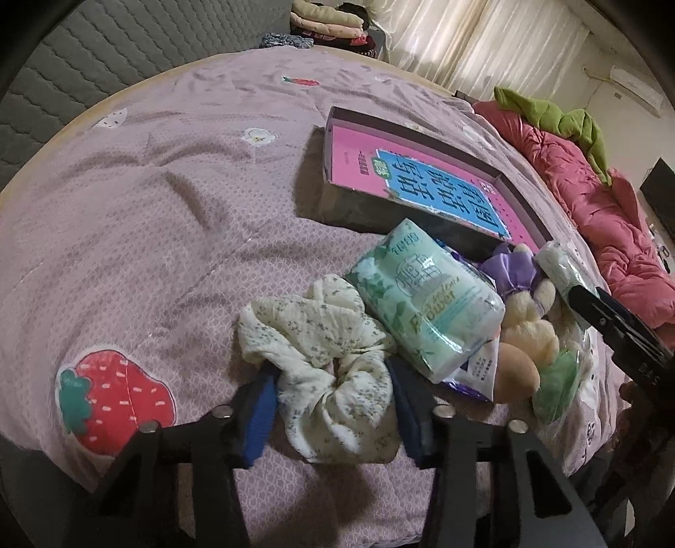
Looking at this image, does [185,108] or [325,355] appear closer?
[325,355]

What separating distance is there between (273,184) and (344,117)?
7.54 inches

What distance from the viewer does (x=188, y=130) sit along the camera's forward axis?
0.199 meters

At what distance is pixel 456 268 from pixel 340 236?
7.5 centimetres

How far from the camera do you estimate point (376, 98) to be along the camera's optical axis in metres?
0.391

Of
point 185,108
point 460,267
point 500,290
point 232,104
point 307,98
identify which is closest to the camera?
point 460,267

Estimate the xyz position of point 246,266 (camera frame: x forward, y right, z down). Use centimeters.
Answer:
(14.1, -5.0, -1.6)

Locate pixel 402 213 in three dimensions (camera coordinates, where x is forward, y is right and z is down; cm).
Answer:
(16.7, 4.6, -5.5)

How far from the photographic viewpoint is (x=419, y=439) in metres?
0.067

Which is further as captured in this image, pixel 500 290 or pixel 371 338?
pixel 500 290

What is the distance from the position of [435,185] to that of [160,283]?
0.283 metres

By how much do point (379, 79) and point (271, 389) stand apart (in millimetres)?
805

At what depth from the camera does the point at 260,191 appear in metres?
0.177

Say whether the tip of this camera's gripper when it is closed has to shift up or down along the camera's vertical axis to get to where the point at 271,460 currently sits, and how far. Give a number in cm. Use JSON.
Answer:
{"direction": "down", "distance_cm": 4.1}

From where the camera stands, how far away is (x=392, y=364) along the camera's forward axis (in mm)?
107

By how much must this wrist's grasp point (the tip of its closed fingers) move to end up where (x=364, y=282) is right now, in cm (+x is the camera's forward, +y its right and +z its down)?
(0.7, 1.6, -4.1)

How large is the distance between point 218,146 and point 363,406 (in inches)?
9.83

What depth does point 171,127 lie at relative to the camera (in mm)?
193

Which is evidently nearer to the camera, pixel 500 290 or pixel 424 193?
pixel 500 290

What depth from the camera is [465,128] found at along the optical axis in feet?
1.572

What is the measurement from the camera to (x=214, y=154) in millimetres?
201

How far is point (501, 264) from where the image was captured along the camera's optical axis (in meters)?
0.169

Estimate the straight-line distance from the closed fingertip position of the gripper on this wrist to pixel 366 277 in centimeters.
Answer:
4.8

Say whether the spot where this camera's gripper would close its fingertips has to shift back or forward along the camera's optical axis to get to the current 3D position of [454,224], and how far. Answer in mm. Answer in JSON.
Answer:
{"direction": "forward", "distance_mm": 41}

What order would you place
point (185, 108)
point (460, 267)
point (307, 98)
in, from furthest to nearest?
1. point (307, 98)
2. point (185, 108)
3. point (460, 267)

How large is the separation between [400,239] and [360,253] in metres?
0.034

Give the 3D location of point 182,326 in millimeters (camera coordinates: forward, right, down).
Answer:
(117, -79, 16)
